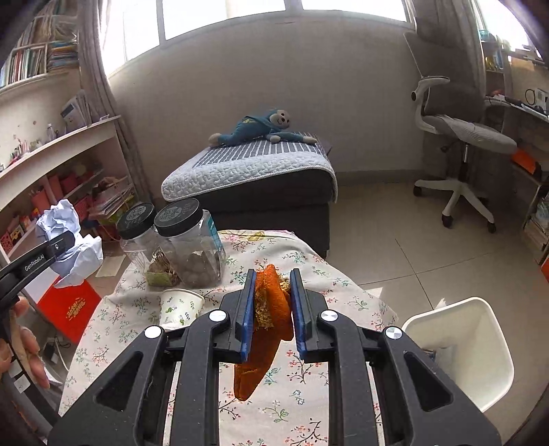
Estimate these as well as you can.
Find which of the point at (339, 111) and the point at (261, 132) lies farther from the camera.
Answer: The point at (339, 111) is further.
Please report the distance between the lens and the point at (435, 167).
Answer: 104.5cm, roughly.
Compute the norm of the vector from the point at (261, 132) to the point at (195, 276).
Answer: Straight line: 66.7cm.
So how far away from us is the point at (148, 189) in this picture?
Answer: I'd estimate 125.6cm.
